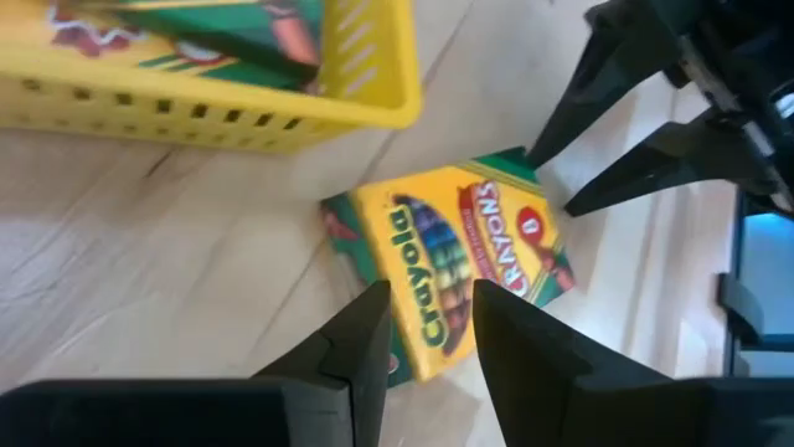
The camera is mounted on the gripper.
Would rotating the camera to the left push the yellow bin at pixel (67, 94) further from the centre of view?
no
To push the yellow bin at pixel (67, 94) off the farther of the photo's left and right edges, which side of it do I poke, left or right?
left
